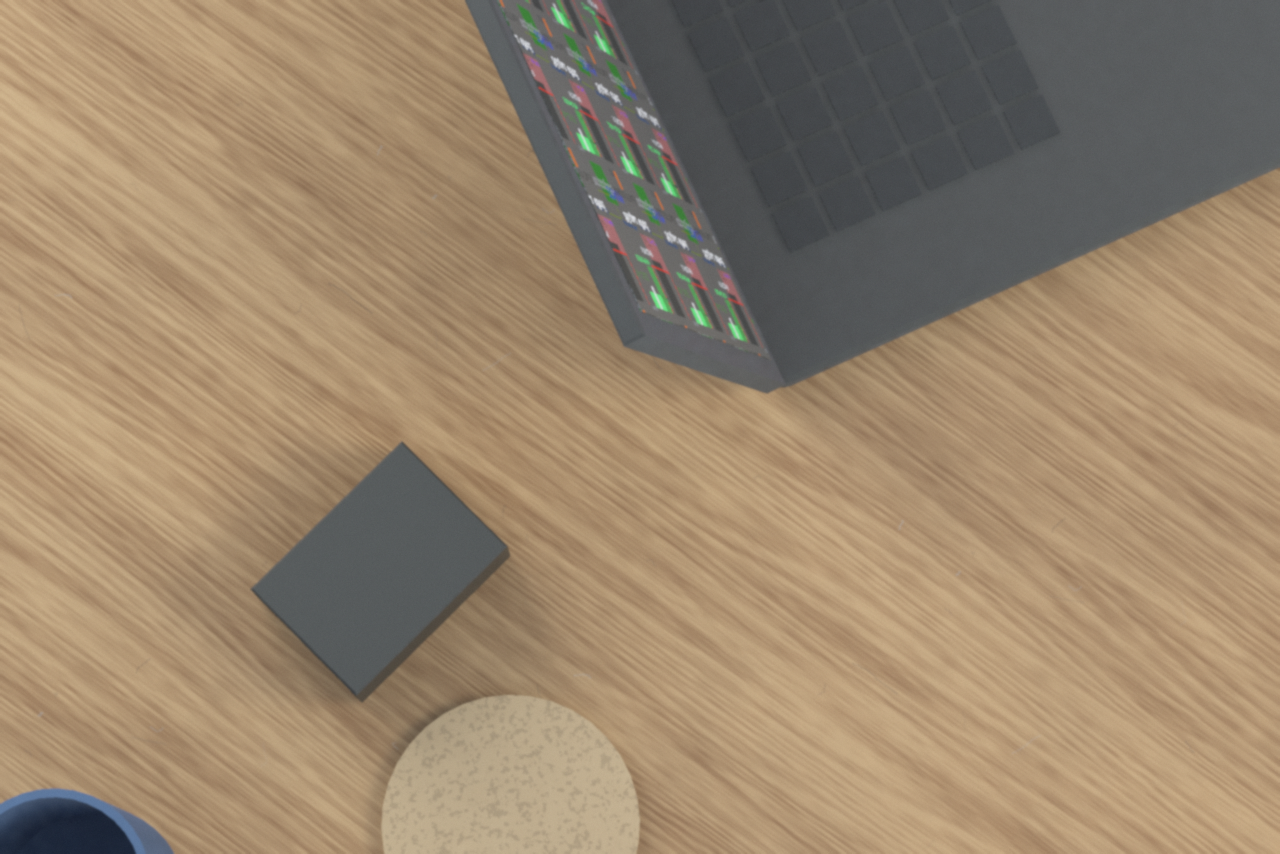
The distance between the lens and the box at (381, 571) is 4.3 ft.
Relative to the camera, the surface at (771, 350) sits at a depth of 4.4 ft.
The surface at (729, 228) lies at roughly 4.4 ft from the camera.
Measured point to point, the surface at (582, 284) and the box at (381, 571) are 0.4 ft apart.
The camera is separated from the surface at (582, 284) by 4.5 ft.
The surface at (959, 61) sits 4.5 ft from the camera.
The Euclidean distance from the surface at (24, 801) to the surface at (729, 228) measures 1.1 ft.
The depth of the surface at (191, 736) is 4.4 ft.
